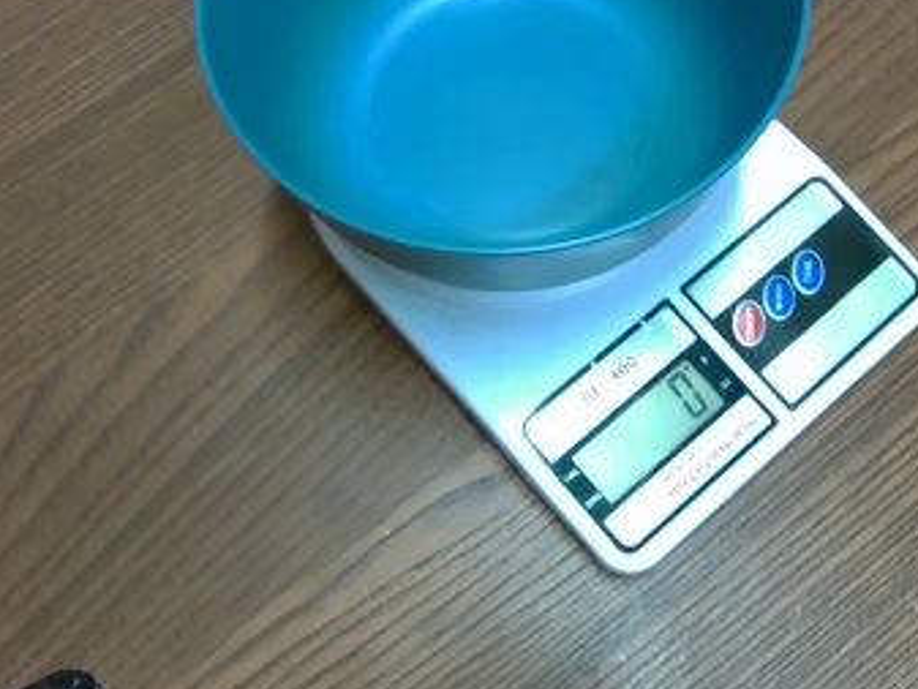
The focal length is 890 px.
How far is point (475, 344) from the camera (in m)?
0.292
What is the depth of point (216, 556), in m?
0.295
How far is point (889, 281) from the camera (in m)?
0.304
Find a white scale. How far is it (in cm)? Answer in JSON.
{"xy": [641, 377], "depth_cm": 29.1}
